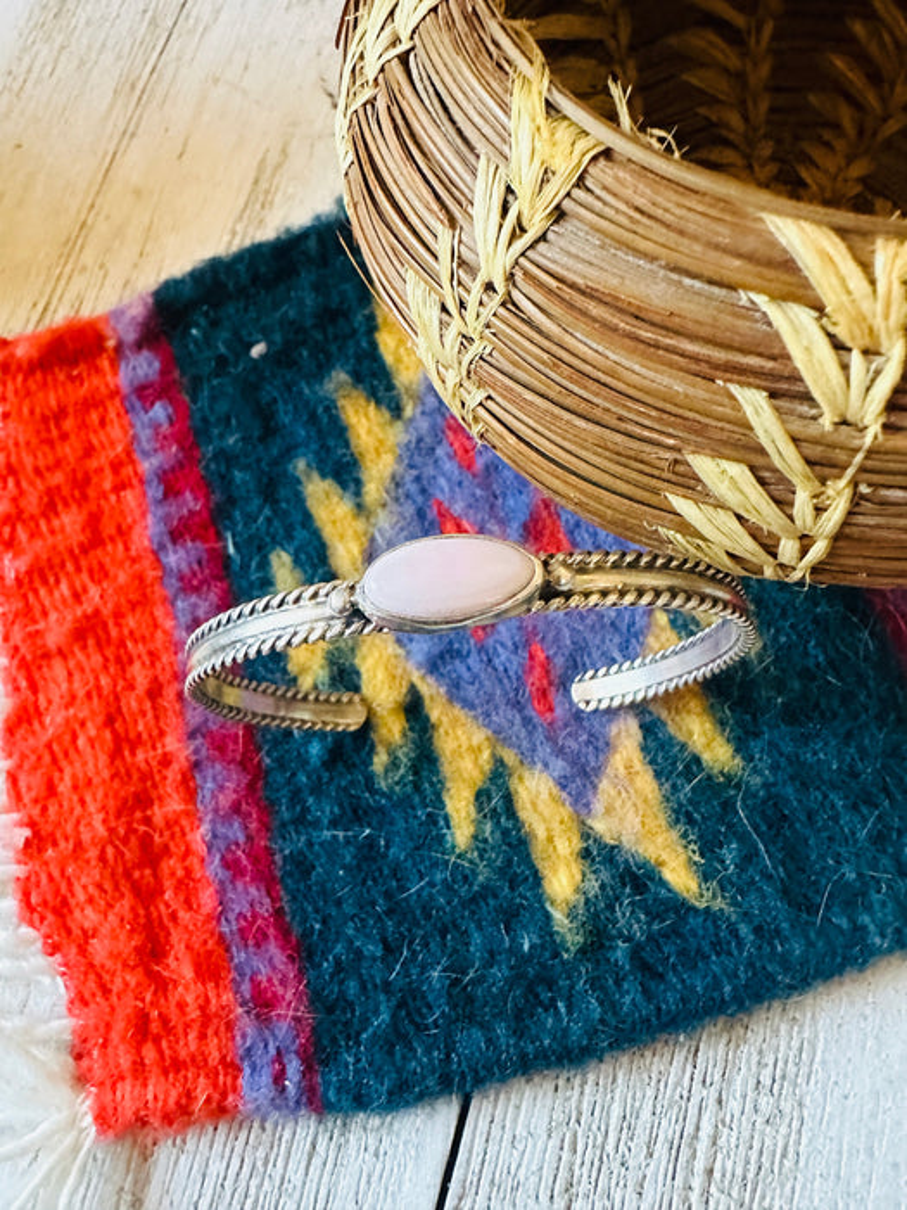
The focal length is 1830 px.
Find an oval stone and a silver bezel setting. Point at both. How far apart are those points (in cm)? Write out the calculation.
Oval stone: at (450, 583), depth ≈ 20.1 cm
Silver bezel setting: at (462, 619), depth ≈ 20.1 cm
Gap across the image ≈ 0.4 cm
Depth gap = 20.1 − 20.1 = 0.0 cm
Straight-line distance = √(gap across the image² + depth gap²) = √(0.4² + 0.0²) = 0.4 cm
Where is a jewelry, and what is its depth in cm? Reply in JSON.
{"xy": [467, 602], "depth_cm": 20.1}
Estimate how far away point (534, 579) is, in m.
0.198
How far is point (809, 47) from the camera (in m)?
0.259
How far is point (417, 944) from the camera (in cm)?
23.2
